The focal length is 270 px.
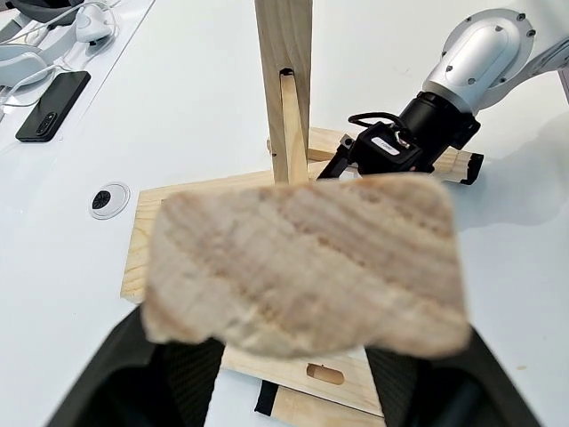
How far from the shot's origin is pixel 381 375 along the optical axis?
0.073 metres

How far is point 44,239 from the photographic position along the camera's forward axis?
360 millimetres

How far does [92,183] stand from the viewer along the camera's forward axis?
38.5 cm

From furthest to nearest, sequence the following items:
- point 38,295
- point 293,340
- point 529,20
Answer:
point 38,295 > point 529,20 > point 293,340

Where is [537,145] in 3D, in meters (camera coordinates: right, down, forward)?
(0.273, -0.098, 0.296)

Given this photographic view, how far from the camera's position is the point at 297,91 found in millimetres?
167

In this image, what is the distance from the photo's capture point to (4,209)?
39.9 centimetres

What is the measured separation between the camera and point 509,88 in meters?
0.207

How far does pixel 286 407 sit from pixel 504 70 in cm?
31.2

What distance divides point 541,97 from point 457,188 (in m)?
0.170

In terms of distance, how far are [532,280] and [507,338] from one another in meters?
0.060

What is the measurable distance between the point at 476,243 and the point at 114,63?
0.647m

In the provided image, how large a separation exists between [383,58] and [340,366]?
406mm

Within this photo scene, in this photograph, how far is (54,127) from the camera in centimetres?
44.8

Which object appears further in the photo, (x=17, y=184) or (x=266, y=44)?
(x=17, y=184)

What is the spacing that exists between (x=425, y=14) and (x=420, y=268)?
20.66 inches

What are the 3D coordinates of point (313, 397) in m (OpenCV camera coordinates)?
(0.019, 0.138, 0.227)

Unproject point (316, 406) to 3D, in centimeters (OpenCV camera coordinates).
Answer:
(2.1, 14.3, 22.4)

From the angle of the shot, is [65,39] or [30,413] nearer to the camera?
[30,413]

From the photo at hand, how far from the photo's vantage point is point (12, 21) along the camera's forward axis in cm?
57.8

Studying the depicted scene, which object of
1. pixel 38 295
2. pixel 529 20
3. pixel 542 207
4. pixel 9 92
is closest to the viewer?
pixel 529 20

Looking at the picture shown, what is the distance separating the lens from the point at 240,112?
390 millimetres

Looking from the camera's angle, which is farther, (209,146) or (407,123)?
(209,146)
